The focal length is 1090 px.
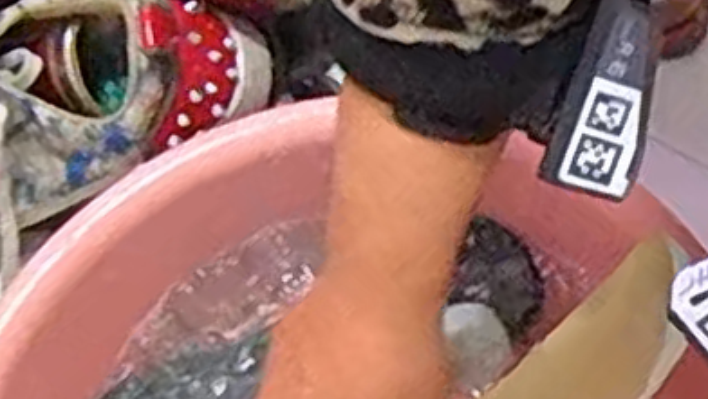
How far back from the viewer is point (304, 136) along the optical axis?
1.705 feet

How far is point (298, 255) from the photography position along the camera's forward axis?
21.86 inches

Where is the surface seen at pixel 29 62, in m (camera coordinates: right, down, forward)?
(-0.150, -0.066, 0.536)

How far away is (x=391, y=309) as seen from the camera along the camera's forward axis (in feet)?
1.27

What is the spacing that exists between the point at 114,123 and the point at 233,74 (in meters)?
0.06

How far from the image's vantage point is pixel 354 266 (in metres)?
0.39

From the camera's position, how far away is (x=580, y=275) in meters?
0.53

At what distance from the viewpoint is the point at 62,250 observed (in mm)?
507

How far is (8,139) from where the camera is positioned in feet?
1.87

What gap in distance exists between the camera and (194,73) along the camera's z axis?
1.710ft

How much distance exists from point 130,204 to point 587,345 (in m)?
0.22

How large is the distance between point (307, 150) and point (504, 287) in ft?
0.38

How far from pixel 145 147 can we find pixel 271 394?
0.501 ft

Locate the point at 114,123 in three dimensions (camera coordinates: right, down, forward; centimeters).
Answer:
(-10.7, -3.5, 51.6)

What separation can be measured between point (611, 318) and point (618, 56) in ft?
0.40

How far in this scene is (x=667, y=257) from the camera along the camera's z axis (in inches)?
16.25

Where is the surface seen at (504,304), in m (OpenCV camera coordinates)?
(0.074, 0.051, 0.529)
